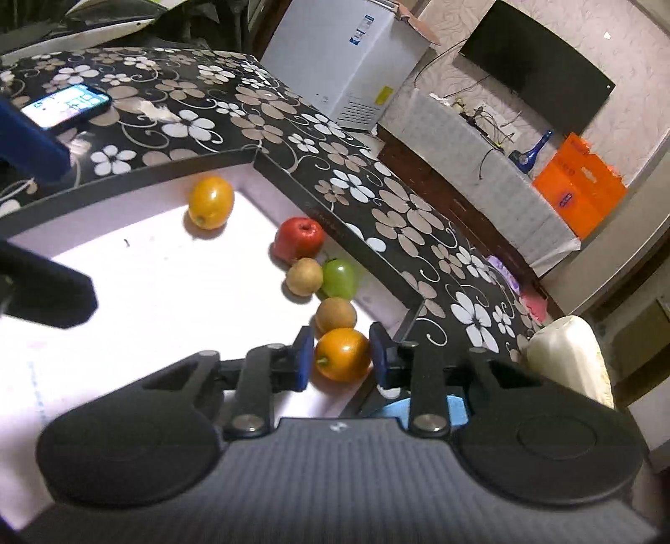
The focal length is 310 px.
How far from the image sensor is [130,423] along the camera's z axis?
0.047m

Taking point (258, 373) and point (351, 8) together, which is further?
point (351, 8)

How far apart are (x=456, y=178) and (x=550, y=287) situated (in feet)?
3.299

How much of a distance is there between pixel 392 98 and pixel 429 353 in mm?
2210

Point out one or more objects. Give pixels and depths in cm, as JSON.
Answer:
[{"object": "orange", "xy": [342, 354], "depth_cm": 13.9}]

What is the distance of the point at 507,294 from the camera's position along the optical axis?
395 mm

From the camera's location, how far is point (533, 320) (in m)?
0.392

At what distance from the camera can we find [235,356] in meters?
0.156

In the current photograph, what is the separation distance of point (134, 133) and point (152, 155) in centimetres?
4.5

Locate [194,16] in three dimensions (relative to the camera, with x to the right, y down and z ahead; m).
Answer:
(-0.563, -0.934, 0.829)

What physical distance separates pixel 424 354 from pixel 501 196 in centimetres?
162.4

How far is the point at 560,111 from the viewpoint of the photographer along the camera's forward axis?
4.506ft

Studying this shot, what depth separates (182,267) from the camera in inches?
6.88

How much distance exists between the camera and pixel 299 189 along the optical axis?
0.747 feet

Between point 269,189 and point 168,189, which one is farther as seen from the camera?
point 269,189

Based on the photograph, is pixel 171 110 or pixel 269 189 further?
pixel 171 110

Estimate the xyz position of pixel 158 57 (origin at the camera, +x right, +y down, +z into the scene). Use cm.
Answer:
(-30.5, -33.8, 37.8)

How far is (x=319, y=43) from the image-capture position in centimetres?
157.2
